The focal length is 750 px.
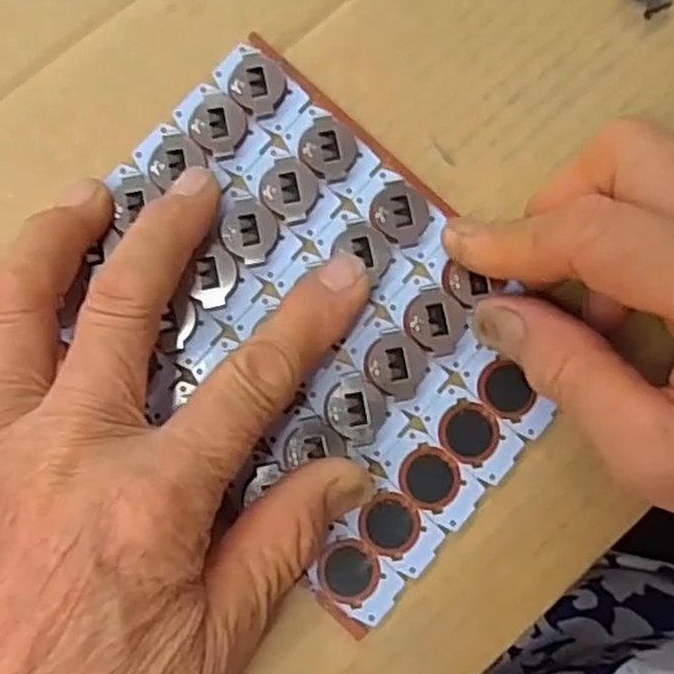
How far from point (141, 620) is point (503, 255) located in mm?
131

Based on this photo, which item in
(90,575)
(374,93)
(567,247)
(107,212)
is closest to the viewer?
(90,575)

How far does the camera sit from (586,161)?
0.673ft

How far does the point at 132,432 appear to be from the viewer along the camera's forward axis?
182 millimetres

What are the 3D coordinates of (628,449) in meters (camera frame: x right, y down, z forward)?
(0.074, 0.029, 0.198)

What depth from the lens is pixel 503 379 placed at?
232mm

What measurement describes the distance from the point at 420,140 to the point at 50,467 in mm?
149

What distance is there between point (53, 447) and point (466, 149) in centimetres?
15.3

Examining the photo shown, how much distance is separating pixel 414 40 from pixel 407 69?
1.0 centimetres

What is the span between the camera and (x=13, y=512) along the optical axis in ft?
0.547

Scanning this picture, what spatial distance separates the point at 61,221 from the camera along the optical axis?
7.99 inches

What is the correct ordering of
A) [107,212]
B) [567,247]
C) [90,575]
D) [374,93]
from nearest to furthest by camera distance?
[90,575], [567,247], [107,212], [374,93]

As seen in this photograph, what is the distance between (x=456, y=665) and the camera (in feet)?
0.743

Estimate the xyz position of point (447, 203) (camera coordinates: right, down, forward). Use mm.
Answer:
(35, -42, 239)

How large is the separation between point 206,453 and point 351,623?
3.01 inches

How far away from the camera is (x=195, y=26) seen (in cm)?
23.7

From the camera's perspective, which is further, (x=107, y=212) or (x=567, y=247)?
(x=107, y=212)

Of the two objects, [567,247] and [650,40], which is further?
[650,40]

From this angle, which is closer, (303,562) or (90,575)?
(90,575)

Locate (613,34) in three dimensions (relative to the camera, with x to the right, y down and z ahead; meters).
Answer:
(0.090, -0.099, 0.250)

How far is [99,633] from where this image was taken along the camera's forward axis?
0.527 ft

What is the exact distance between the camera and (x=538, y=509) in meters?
0.231

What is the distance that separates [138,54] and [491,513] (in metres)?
0.180
